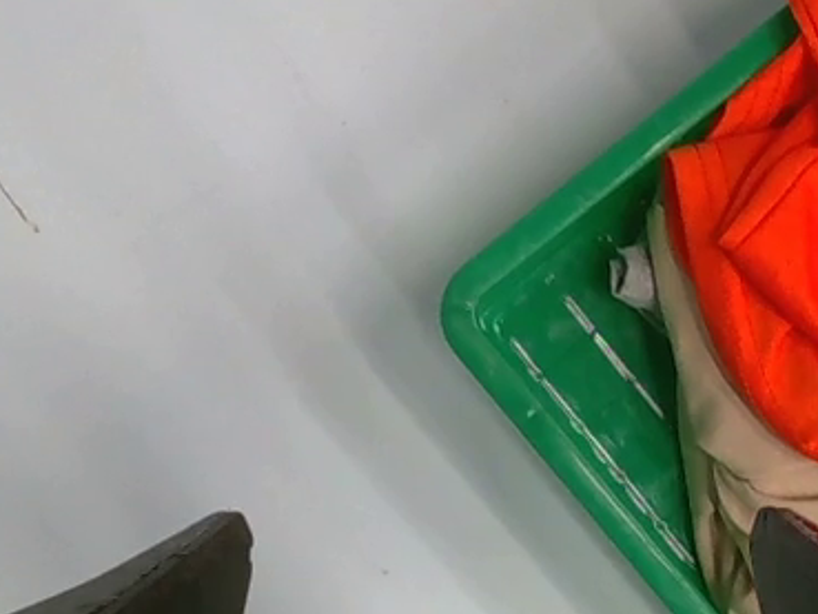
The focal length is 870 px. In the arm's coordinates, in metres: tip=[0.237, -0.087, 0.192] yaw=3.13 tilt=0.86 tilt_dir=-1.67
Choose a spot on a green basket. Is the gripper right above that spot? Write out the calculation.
Green basket: at (573, 362)
Going straight down, the gripper lands at: (455, 459)
Offset right in the image ≈ 0.046 m
Offset up in the image ≈ 0.037 m
Image right, in the arm's axes = (cos(yaw), sin(yaw)) = (cos(3.13), sin(3.13)) = (-1.000, 0.012)
Image up, in the arm's axes = (-sin(yaw), cos(yaw)) = (-0.012, -1.000)
Move = offset right × image right + offset up × image up = 0.046 × (-1.000, 0.012) + 0.037 × (-0.012, -1.000) = (-0.046, -0.036) m
New position = tip + move = (0.237, -0.087) + (-0.046, -0.036) = (0.191, -0.123) m
Length of the move = √((-0.046)² + (-0.036)²) = 0.058 m
Lined up (within 0.02 m)? 0.058 ≥ 0.02, so no
